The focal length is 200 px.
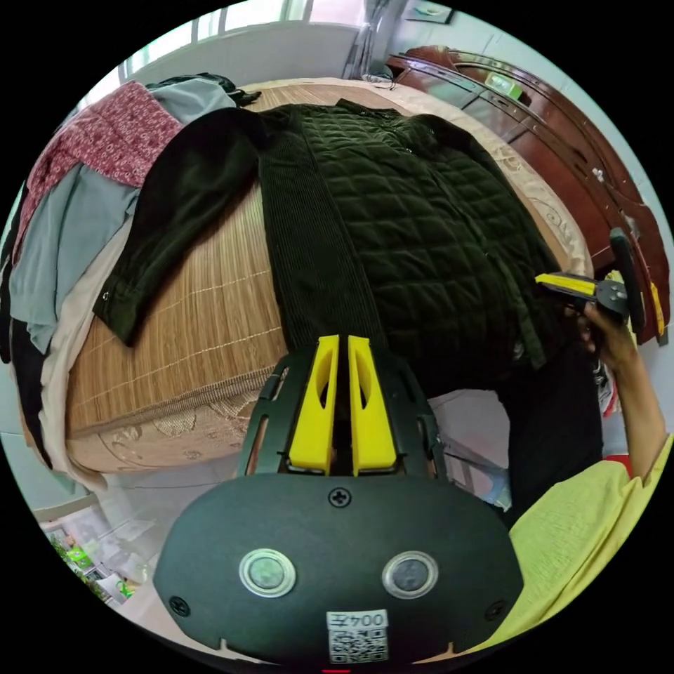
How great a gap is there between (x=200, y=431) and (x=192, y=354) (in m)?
0.068

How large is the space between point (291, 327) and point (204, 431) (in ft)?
0.399

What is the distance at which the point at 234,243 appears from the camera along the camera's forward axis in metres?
0.171

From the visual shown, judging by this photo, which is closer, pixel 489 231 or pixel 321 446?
pixel 321 446

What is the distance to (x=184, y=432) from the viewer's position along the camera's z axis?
13.4 centimetres

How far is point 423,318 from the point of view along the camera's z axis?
0.162 metres

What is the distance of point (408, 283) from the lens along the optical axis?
16.7cm

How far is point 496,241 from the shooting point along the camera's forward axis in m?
0.197

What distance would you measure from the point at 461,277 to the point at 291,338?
0.177 meters

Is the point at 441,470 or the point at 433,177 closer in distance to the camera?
the point at 441,470

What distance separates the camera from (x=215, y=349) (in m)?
0.144

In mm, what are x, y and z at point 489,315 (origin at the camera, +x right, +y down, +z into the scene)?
(162, -30, 175)

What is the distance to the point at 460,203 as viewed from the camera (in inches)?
8.12

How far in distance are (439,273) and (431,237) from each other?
1.86 inches

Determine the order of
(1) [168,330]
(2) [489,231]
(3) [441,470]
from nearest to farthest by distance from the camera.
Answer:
(3) [441,470], (1) [168,330], (2) [489,231]

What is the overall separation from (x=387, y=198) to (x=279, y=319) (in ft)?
0.617

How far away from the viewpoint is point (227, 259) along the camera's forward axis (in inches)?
6.53

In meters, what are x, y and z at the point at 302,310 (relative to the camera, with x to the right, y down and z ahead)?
(-0.028, -0.025, 0.147)

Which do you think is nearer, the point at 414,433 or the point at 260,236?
the point at 414,433

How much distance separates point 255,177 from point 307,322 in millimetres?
230

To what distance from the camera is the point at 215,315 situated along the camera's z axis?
151mm

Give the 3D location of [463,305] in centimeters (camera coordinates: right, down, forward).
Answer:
(12.2, -3.8, 17.0)

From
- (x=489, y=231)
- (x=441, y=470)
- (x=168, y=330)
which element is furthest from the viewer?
(x=489, y=231)
